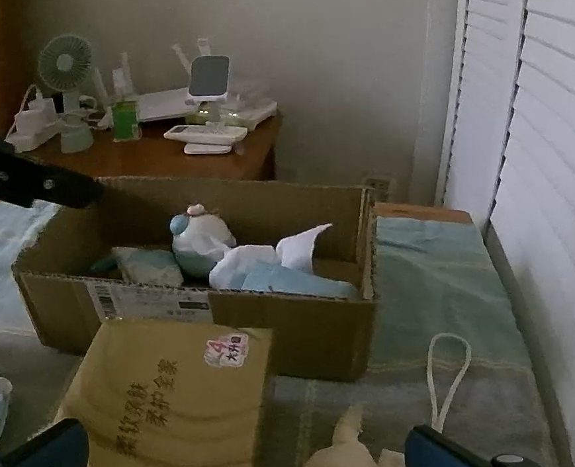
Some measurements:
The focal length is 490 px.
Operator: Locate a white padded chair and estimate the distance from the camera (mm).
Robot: No white padded chair visible.
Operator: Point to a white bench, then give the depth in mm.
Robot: No white bench in view.
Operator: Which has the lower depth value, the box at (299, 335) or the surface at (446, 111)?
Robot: The box at (299, 335).
